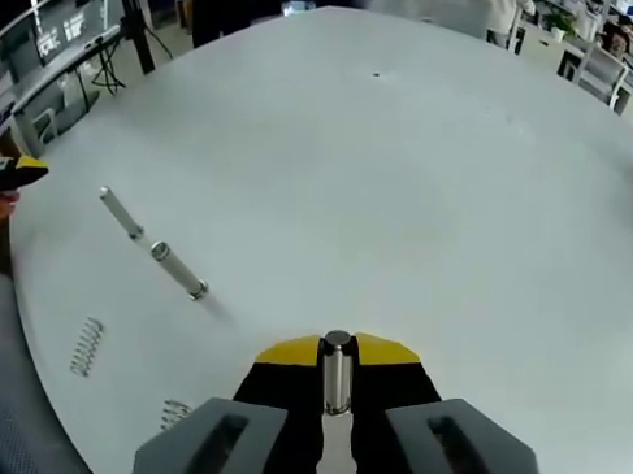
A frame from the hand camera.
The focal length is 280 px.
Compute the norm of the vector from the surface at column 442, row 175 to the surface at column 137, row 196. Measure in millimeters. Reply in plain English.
As the crow flies, the surface at column 442, row 175 to the surface at column 137, row 196 is 311 millimeters.
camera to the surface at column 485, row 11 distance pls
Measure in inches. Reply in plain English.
From where the picture was taken, the surface at column 485, row 11 is about 22.0 inches away.
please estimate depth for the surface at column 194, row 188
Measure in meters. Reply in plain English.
The distance between the lens and the surface at column 194, row 188 is 0.243 meters.
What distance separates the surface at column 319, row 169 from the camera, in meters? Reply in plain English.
The surface at column 319, row 169 is at a depth of 0.250 meters.
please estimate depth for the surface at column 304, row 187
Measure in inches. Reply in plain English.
From the lens, the surface at column 304, row 187 is about 9.3 inches away.
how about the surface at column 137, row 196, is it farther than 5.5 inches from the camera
yes
